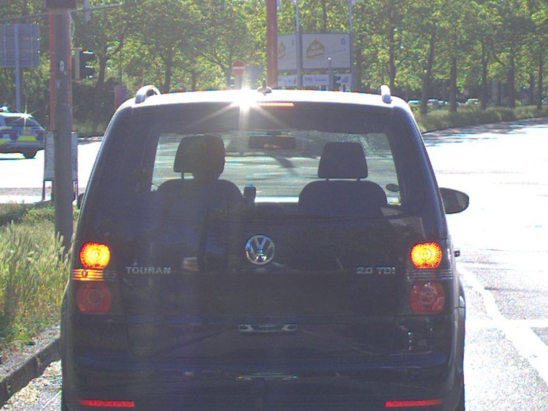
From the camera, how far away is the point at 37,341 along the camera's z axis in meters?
12.8

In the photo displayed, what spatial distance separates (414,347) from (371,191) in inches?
25.6

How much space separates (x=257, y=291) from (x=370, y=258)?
1.55 ft

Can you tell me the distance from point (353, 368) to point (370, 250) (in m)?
0.47

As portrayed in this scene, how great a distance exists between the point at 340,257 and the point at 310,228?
166 millimetres

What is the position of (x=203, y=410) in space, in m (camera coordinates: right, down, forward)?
(-0.28, 0.81, 8.50)

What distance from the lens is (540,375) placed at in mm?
12579

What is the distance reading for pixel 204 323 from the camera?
8.61 metres

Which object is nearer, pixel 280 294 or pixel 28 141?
pixel 280 294

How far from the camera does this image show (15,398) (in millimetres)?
10997

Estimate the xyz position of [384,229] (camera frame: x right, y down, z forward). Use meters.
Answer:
(0.44, 0.10, 8.50)

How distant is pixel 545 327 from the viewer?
1531 centimetres

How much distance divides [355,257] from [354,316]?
23cm

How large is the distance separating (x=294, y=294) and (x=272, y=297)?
11cm

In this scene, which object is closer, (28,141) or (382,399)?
(382,399)

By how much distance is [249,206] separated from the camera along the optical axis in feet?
33.9

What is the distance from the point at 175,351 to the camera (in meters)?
8.57

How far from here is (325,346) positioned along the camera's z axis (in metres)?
8.56

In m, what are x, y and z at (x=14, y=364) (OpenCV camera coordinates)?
(-1.45, 0.88, 11.94)

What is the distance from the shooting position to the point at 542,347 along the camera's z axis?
551 inches
